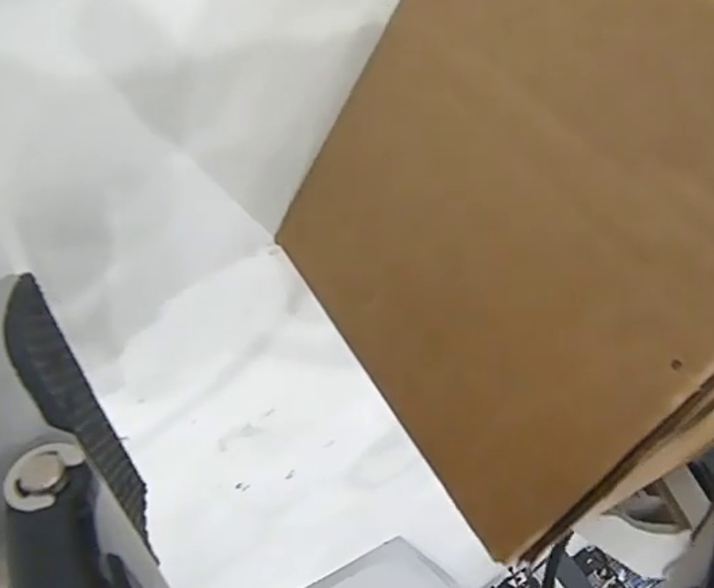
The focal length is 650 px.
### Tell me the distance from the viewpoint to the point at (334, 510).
11.4 inches

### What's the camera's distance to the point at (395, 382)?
4.7 inches

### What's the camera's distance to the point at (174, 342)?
5.8 inches

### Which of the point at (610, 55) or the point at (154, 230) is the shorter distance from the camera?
the point at (610, 55)

